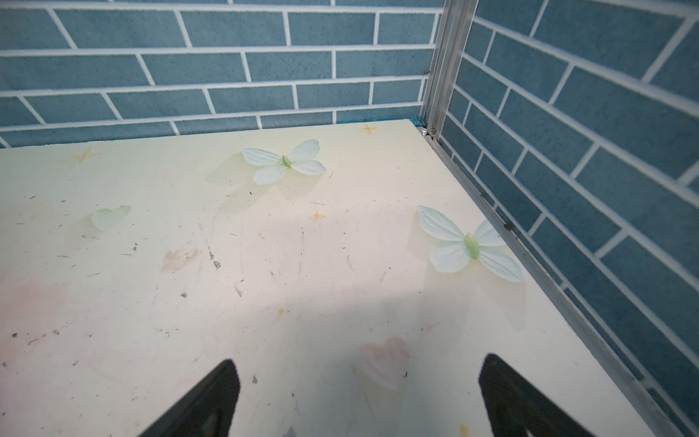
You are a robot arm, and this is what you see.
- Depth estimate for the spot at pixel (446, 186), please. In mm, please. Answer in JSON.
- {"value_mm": 313}
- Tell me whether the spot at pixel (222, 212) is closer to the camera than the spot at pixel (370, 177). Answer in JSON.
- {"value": true}
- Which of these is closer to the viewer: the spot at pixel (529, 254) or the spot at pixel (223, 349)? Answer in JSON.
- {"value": "spot at pixel (223, 349)"}
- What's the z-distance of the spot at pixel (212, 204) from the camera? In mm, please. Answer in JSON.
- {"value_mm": 272}
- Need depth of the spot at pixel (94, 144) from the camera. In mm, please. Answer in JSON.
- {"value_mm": 335}
